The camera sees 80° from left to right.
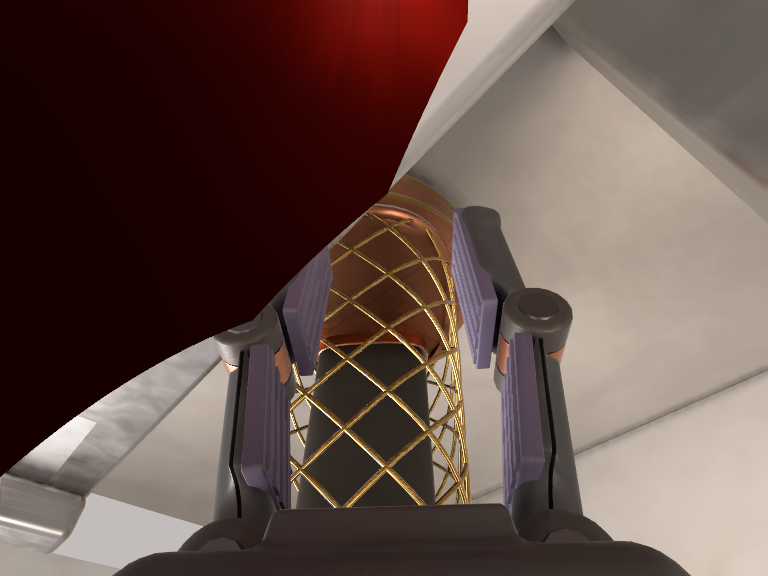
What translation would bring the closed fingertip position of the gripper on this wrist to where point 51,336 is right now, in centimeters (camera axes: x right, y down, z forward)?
(-1.5, 0.7, -11.8)

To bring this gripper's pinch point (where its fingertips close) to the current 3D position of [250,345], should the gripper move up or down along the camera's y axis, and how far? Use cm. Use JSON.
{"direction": "down", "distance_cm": 1.8}

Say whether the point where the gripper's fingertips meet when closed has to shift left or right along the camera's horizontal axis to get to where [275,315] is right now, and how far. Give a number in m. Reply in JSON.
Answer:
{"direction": "left", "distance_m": 0.027}

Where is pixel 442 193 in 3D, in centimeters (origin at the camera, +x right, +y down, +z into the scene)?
(14.7, -23.8, 115.6)

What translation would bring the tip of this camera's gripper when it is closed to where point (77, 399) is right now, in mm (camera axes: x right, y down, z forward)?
(-13, 9, -120)

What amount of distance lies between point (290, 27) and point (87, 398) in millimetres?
57

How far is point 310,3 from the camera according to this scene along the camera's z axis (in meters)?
0.072

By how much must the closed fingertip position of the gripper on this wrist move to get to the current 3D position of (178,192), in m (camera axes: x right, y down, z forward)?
(-0.014, -0.001, -0.109)

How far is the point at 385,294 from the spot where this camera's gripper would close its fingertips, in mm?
979

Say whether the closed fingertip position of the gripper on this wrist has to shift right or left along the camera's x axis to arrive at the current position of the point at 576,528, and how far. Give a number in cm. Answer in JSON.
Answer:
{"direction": "right", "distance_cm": 2.5}

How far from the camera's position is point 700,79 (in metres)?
0.421

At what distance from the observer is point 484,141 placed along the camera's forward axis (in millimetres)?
1065

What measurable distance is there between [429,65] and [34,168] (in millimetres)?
21

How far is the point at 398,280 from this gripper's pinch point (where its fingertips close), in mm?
714

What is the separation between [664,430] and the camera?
1.749 meters

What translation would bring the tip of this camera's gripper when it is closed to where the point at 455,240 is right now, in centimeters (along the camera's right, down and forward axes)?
(2.0, -0.9, 0.2)

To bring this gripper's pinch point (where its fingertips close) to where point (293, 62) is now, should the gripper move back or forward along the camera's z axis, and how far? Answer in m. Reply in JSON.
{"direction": "back", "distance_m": 0.088}

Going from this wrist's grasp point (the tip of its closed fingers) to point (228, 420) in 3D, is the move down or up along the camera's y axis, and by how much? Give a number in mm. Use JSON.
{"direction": "down", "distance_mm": 32}

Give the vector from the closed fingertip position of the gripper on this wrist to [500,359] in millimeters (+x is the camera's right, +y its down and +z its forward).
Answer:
(26, 22, -27)

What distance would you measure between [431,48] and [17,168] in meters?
0.021
